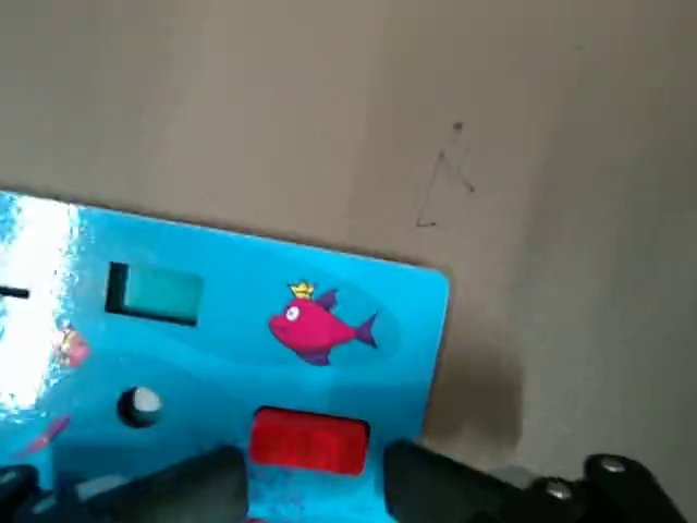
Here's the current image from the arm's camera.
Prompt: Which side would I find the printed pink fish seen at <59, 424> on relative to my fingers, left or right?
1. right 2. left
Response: 2.

